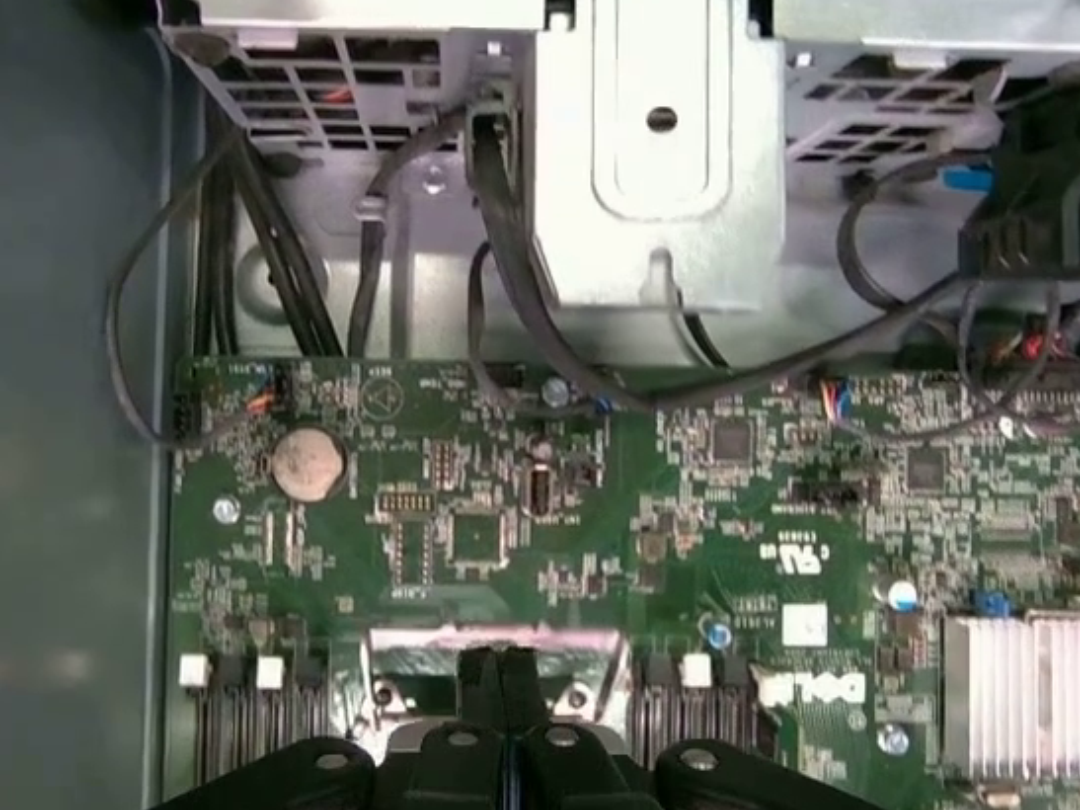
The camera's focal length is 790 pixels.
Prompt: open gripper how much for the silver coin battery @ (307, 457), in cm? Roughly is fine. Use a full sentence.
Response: The physical width of the silver coin battery @ (307, 457) comes out to 2 cm.

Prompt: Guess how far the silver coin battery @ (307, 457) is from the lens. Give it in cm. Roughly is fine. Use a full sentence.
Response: The distance from the camera to the silver coin battery @ (307, 457) is 22 cm.

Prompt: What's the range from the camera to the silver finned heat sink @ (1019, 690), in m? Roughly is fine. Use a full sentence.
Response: The range from the camera to the silver finned heat sink @ (1019, 690) is 0.22 m.

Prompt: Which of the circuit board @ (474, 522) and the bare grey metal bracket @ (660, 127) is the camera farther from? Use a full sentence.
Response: Measured from the camera, the farther of the circuit board @ (474, 522) and the bare grey metal bracket @ (660, 127) is the circuit board.

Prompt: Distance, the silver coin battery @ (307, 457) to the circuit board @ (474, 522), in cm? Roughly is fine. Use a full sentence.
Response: Taking depth into account, the silver coin battery @ (307, 457) and the circuit board @ (474, 522) are 5 cm apart.

